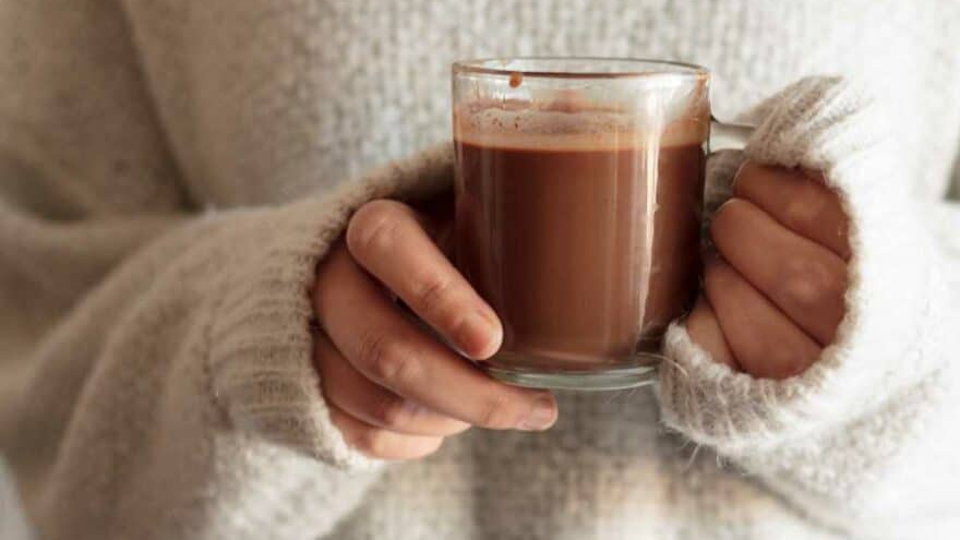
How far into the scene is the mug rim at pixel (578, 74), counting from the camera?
Roughly 40.6 cm.
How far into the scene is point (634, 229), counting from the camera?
Roughly 42.8 cm.
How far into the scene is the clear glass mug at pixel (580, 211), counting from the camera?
Roughly 42.4 cm.
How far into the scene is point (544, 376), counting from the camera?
Roughly 44.0 cm.
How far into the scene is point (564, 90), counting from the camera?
Roughly 41.0 cm.
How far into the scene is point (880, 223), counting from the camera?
Roughly 41.2 cm.
